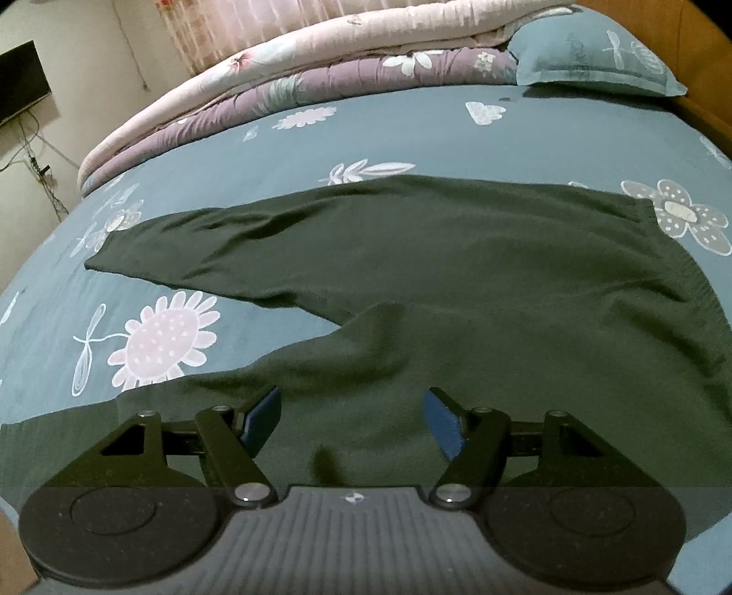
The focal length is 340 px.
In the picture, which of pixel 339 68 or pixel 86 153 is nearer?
pixel 339 68

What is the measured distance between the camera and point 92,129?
1445 millimetres

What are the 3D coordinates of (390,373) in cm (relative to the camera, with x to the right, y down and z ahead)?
(2.1, 3.5, 20.5)

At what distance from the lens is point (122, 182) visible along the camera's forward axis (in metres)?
0.837

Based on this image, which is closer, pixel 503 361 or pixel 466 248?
pixel 503 361

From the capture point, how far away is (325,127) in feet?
1.890

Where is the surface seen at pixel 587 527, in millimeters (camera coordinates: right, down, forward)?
(39, 36, 39)

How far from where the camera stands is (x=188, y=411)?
8.73 inches

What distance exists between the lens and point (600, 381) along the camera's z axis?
0.536 feet

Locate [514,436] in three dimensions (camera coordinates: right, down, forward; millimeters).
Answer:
(44, 34, 83)

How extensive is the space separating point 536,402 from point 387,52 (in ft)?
2.777

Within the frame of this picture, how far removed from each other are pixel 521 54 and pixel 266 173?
23.88 inches

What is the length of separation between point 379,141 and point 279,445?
0.447m

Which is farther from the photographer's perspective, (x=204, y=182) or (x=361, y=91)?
(x=361, y=91)

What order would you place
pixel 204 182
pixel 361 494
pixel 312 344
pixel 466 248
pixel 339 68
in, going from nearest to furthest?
1. pixel 361 494
2. pixel 312 344
3. pixel 466 248
4. pixel 204 182
5. pixel 339 68

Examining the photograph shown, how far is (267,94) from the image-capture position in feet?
2.459

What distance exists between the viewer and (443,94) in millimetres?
595

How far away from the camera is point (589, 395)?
16.2 centimetres

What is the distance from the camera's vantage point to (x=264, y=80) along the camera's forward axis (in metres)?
0.741

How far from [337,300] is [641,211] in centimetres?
30.3

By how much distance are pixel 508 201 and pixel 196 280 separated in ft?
1.076

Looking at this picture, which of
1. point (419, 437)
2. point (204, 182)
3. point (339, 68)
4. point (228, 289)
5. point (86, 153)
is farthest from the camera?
point (86, 153)

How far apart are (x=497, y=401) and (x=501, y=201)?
0.668 ft
